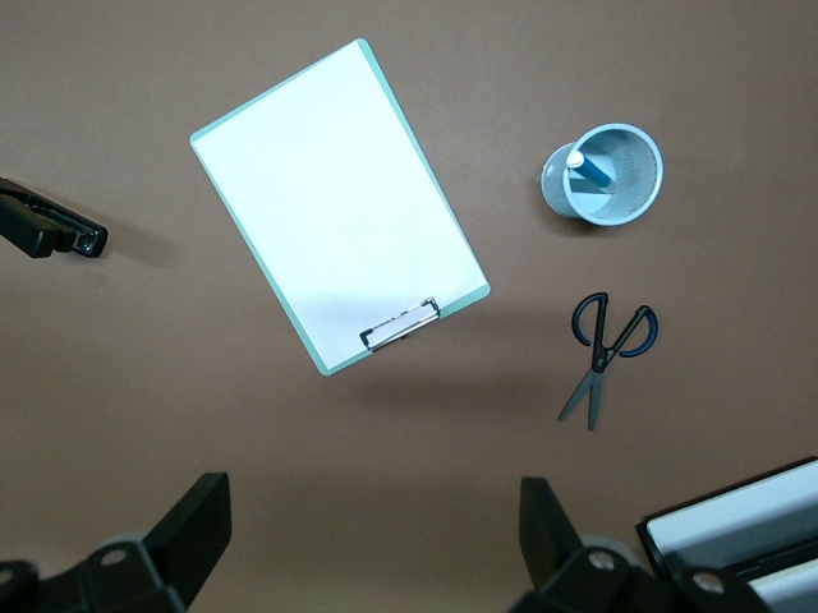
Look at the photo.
(1) How far does the clipboard extend at its longest? Measure in centimetres.
Solution: It's about 31 cm long.
